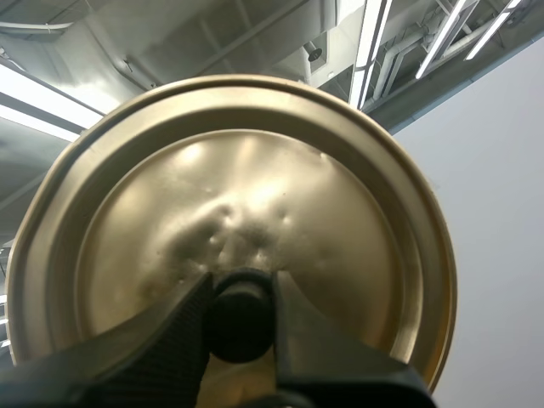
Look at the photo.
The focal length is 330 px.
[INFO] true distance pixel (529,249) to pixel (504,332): 5.2 inches.
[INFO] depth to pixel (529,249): 19.9 inches.
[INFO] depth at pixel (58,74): 20.8 inches.
